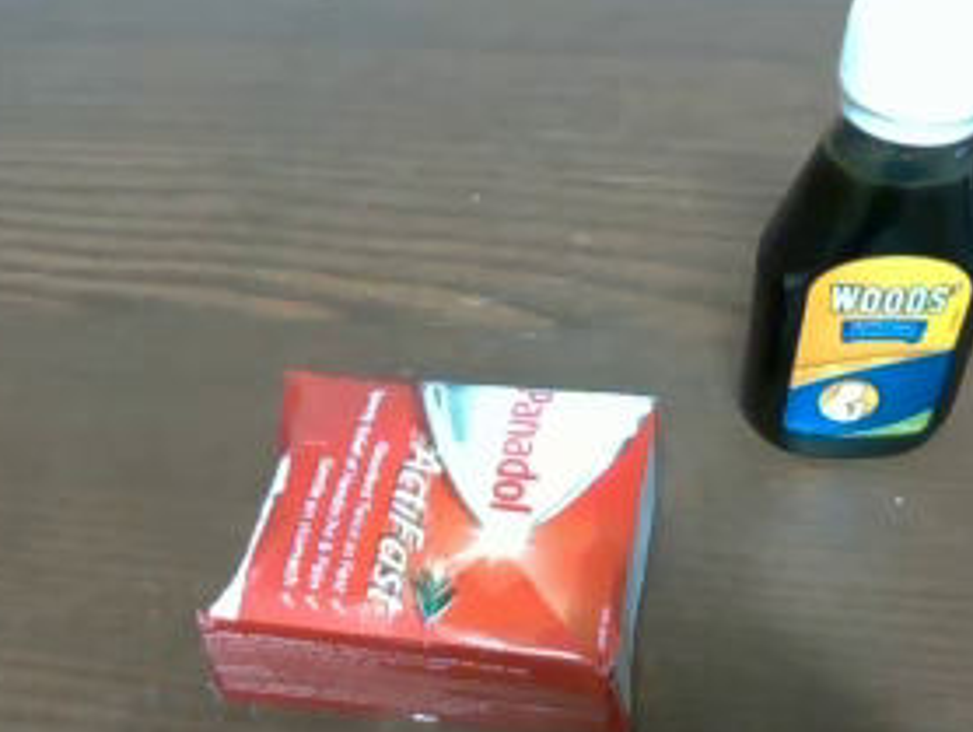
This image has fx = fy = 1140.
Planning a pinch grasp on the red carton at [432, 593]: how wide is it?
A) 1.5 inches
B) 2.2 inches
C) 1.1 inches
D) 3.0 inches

D) 3.0 inches

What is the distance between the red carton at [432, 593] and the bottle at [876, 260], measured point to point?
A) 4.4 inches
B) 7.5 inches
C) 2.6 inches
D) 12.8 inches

A) 4.4 inches

